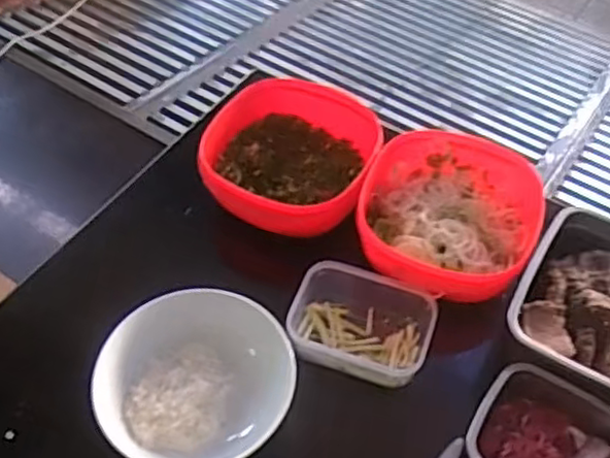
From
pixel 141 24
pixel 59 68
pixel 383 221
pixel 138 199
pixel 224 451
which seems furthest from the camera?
pixel 141 24

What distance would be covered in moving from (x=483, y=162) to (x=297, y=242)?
261 millimetres

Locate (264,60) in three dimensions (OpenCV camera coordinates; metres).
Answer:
(-0.133, -0.549, 2.273)

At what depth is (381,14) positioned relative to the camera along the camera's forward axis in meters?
2.597

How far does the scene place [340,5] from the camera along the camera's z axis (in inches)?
103.23

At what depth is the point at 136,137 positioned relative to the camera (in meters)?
2.024

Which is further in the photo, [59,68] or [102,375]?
[59,68]

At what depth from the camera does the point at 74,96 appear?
2.083 m

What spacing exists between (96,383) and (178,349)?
3.94 inches

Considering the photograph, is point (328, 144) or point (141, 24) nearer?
point (328, 144)

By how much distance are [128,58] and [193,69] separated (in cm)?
21.0

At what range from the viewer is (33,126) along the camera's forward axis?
6.988 ft

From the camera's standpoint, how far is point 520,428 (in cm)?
69.8

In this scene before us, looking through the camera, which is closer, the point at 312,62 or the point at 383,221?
the point at 383,221

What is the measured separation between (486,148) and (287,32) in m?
1.696

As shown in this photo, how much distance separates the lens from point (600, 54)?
2479 millimetres

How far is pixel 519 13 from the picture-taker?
266.6 centimetres

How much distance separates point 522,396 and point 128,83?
1.681 m

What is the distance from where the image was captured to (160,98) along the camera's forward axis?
6.888ft

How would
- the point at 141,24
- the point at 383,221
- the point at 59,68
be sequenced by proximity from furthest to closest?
the point at 141,24 > the point at 59,68 > the point at 383,221

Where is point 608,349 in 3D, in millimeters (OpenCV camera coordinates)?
(311, 123, 712)

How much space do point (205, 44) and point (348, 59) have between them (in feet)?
1.594

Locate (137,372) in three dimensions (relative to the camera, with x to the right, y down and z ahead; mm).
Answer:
(-174, 150, 729)
